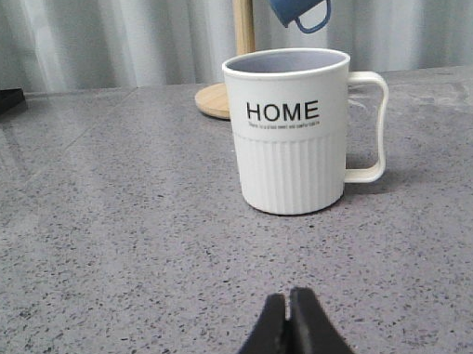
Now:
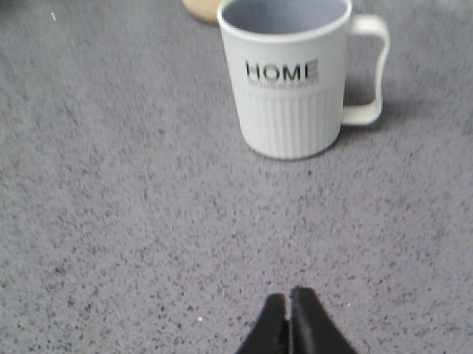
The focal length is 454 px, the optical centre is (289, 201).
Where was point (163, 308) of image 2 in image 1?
[134, 352]
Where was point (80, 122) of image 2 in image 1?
[80, 189]
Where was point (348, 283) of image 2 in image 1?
[355, 325]
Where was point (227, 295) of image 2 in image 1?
[211, 337]
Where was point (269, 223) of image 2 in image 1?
[265, 269]
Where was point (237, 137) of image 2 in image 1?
[237, 199]
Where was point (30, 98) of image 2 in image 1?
[36, 173]
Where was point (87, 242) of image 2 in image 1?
[62, 288]
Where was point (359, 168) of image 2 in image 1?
[364, 222]
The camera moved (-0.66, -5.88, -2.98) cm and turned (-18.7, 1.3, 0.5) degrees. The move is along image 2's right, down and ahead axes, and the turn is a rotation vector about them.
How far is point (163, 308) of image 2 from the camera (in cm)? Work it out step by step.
In image 1: (134, 352)
Lens distortion: small
Without the rotation = (134, 352) rotated by (18.7, -1.3, -0.5) degrees = (131, 200)
Disparity in y = 200 - 308 = -108 px
Pixels from centre = 200 - 201 = -1 px
Depth = (focal length × move down - pixels from centre × move ahead) / disparity = (454 × (-5.88) - (-1) × (-2.98)) / (-108) = (-2669.52 - 2.98) / (-108) = -2672.5 / (-108) = 24.7 cm
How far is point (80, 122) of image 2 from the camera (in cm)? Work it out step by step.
In image 1: (80, 189)
Lens distortion: small
Without the rotation = (80, 189) rotated by (18.7, -1.3, -0.5) degrees = (52, 35)
Disparity in y = 35 - 122 = -87 px
Pixels from centre = 35 - 201 = -166 px
Depth = (focal length × move down - pixels from centre × move ahead) / disparity = (454 × (-5.88) - (-166) × (-2.98)) / (-87) = (-2669.52 - 494.68) / (-87) = -3164.2 / (-87) = 36.4 cm
